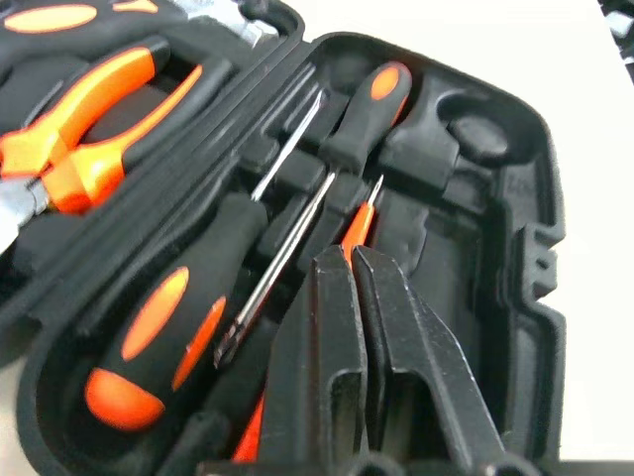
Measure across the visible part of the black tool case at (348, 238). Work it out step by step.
Real span ≈ 18.7 cm
Edges: (19, 238), (562, 238)
Apparent span = 562 - 19 = 543 px
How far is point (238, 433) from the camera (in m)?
0.104
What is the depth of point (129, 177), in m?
0.133
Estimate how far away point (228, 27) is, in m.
0.207
